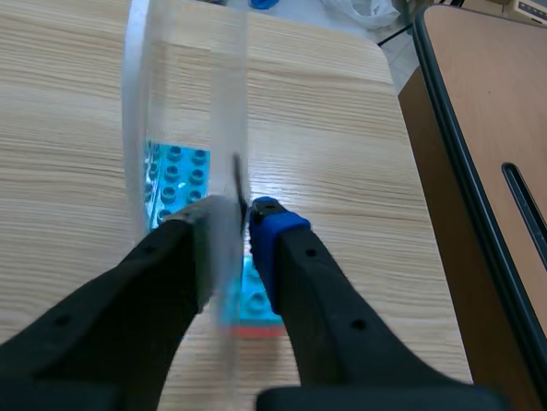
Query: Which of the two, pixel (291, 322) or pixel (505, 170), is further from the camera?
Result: Pixel (505, 170) is deeper.
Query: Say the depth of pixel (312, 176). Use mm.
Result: 285 mm, roughly.
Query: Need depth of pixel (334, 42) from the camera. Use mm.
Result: I'd say 380 mm.
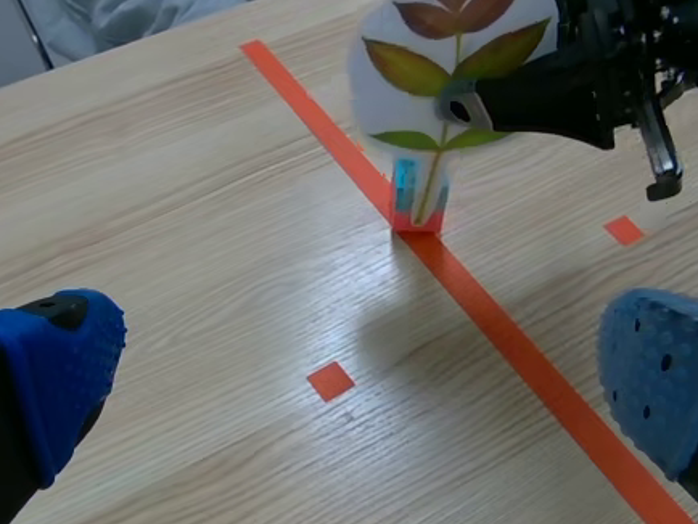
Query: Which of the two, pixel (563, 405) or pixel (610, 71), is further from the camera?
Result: Pixel (563, 405) is deeper.
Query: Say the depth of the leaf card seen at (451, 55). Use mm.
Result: 291 mm, roughly.
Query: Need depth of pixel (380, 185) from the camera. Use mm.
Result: I'd say 448 mm.
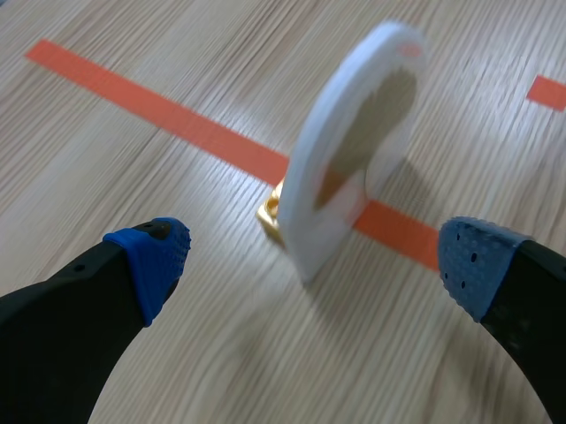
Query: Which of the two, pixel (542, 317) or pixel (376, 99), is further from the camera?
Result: Pixel (376, 99) is deeper.
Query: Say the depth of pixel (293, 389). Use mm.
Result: 154 mm, roughly.
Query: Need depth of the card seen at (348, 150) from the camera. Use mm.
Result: I'd say 112 mm.
